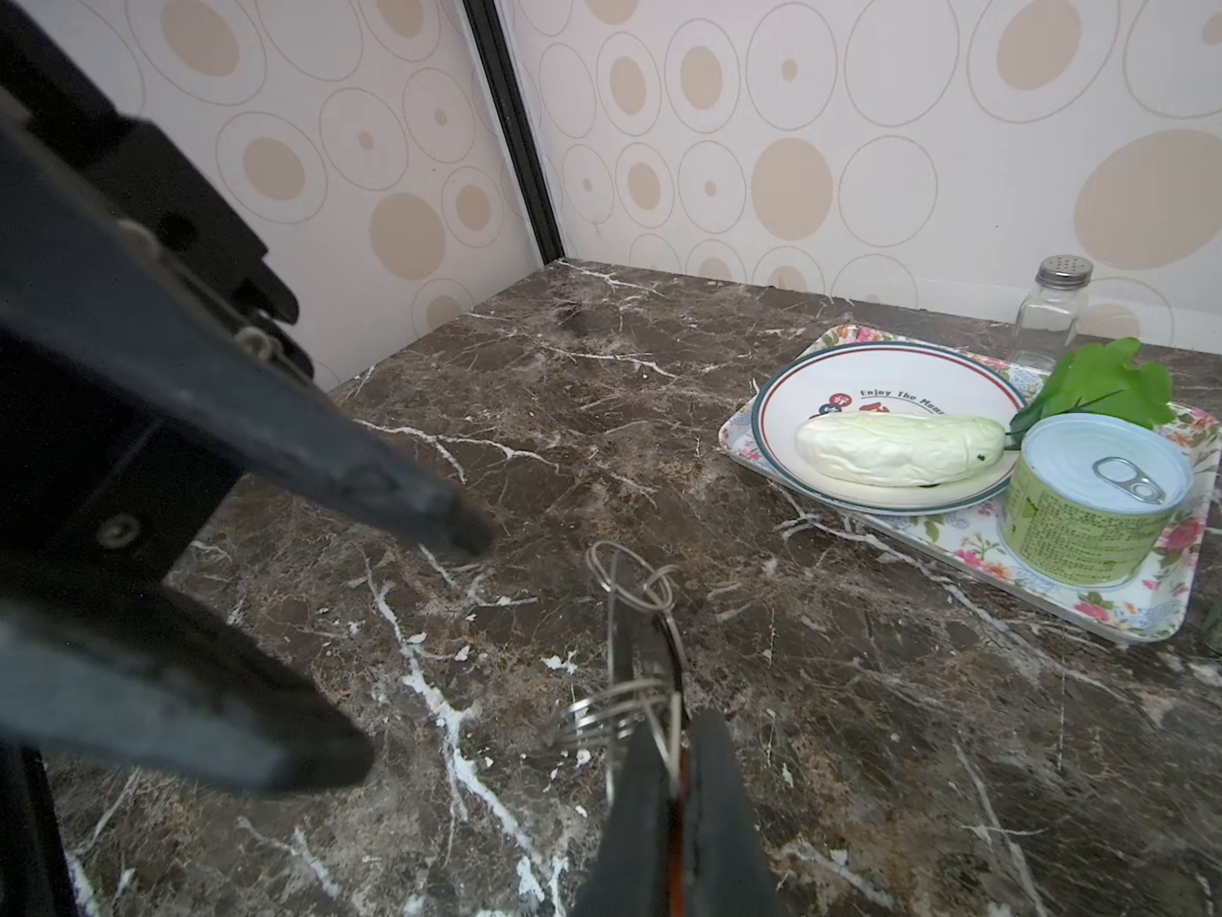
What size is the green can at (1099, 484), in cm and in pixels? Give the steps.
True span ≈ 9.2 cm
Opposite edges: (1063, 583), (1123, 421)
Span in the image = √((1123 − 1063)² + (583 − 421)²) = 173 px
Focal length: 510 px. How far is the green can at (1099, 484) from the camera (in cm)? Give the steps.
Depth = focal length × true span / span in the image = 510 × 9.2 / 173 = 27.1 cm
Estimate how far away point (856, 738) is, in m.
0.257
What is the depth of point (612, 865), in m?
0.063
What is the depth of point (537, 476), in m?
0.446
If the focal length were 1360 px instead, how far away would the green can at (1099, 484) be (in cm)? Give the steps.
Depth = focal length × true span / span in the image = 1360 × 9.2 / 173 = 72.3 cm
